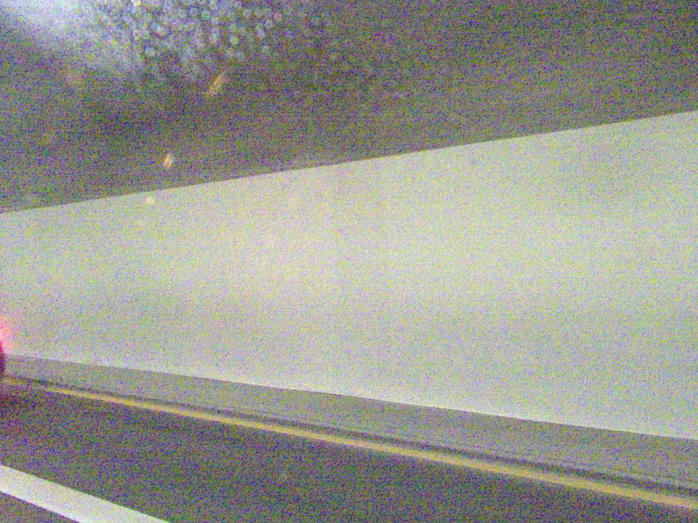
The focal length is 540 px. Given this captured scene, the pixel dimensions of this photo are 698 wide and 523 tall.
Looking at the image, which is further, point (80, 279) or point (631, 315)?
point (80, 279)

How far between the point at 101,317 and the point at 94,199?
2.13 meters

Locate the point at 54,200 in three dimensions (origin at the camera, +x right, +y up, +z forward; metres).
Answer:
(-5.80, 1.16, 10.94)

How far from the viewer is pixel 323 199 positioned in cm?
750

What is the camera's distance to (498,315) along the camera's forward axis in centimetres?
617

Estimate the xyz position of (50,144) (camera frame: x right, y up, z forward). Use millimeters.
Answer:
(-5467, 2053, 10212)

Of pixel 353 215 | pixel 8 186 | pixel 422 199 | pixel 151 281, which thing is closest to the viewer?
pixel 422 199

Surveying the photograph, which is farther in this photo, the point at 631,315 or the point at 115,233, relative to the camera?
the point at 115,233

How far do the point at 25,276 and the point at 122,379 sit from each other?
4993 millimetres

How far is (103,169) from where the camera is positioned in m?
9.79

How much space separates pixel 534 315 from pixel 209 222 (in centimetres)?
529

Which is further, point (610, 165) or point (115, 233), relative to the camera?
point (115, 233)

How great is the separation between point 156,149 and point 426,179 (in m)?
4.71

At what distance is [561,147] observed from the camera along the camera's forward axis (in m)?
5.69

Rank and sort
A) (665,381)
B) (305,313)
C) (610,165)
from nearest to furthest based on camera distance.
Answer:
(665,381)
(610,165)
(305,313)

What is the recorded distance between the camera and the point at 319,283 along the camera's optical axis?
302 inches

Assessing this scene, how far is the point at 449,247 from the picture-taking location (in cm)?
657

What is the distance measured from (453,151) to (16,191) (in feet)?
31.7

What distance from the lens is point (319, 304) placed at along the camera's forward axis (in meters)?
7.64

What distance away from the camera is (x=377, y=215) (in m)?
7.07

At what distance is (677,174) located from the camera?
519 cm

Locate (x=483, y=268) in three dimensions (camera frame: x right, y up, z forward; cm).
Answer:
(159, -8, 633)

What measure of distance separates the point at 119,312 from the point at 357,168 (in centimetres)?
573
